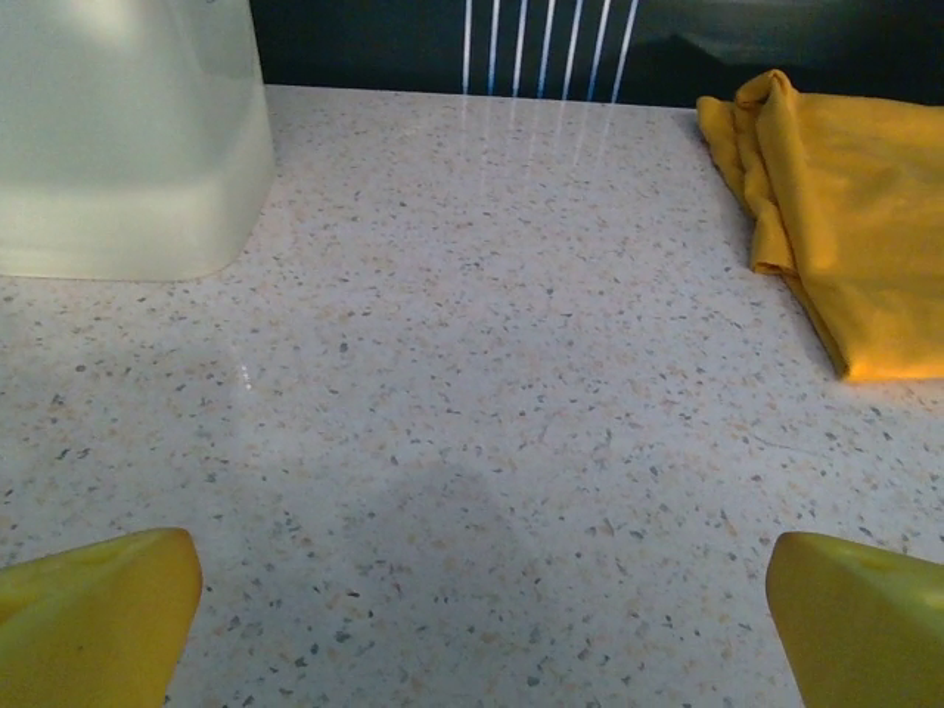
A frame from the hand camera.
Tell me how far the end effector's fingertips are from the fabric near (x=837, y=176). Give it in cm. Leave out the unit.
31.3

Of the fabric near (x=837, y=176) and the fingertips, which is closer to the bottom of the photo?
the fingertips

